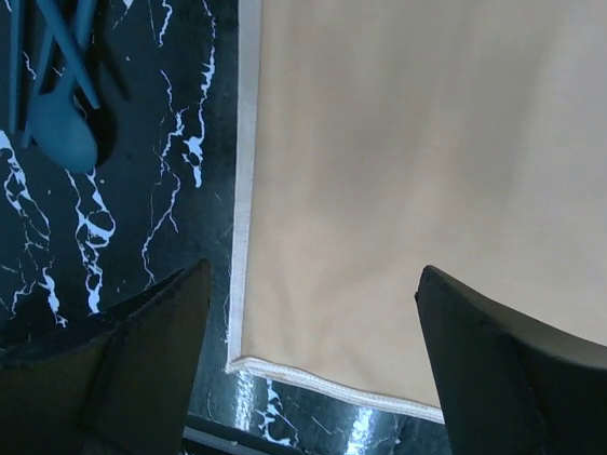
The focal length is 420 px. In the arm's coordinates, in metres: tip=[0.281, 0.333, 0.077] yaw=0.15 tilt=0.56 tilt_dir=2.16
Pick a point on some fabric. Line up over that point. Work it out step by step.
Fabric: pixel (457, 107)
Where the gripper would land: (344, 213)
Error right in the image ~ 0.047 m
Error up in the image ~ 0.053 m
Image right, in the arm's axes = (cos(yaw), sin(yaw)) = (cos(0.15), sin(0.15)) = (0.989, 0.149)
Image up, in the arm's axes = (-sin(yaw), cos(yaw)) = (-0.149, 0.989)
Move = error right * image right + error up * image up = 0.047 * (0.989, 0.149) + 0.053 * (-0.149, 0.989) = (0.039, 0.059) m
New position = tip + move = (0.281, 0.333) + (0.039, 0.059) = (0.320, 0.392) m
Length of the move = sqrt(0.039**2 + 0.059**2) = 0.071 m
Lined up already (within 0.02 m)? 0.071 >= 0.02, so no
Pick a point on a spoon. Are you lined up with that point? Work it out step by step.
Spoon: pixel (58, 129)
Where the gripper would land: (344, 213)
Error right in the image ~ -0.145 m
Error up in the image ~ 0.039 m
Image right, in the arm's axes = (cos(yaw), sin(yaw)) = (cos(0.15), sin(0.15)) = (0.989, 0.149)
Image up, in the arm's axes = (-sin(yaw), cos(yaw)) = (-0.149, 0.989)
Move = error right * image right + error up * image up = -0.145 * (0.989, 0.149) + 0.039 * (-0.149, 0.989) = (-0.149, 0.017) m
New position = tip + move = (0.281, 0.333) + (-0.149, 0.017) = (0.132, 0.350) m
Length of the move = sqrt((-0.149)**2 + 0.017**2) = 0.150 m
Lined up (within 0.02 m)? 0.150 >= 0.02, so no
